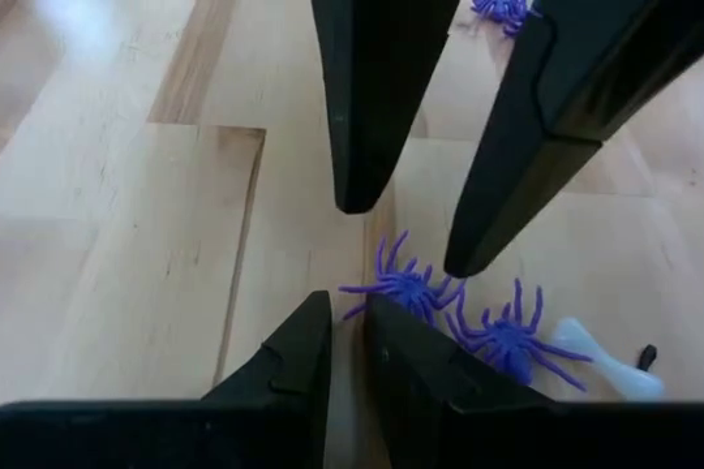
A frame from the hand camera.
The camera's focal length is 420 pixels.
[request] how to center the jaws on the small purple spider located at (412, 287)? left or right, up or down, how much
Answer in mm.
[reply] right: 17; up: 4
[request] to reach the white bone located at (606, 365) the gripper should move how much each direction in its frame
Answer in mm.
[reply] right: 62; down: 8; back: 11
[request] How far ahead, along the approach direction, is the small purple spider located at (412, 287) from the gripper fingers? Answer in mm. Leave out the unit.
[reply] 6
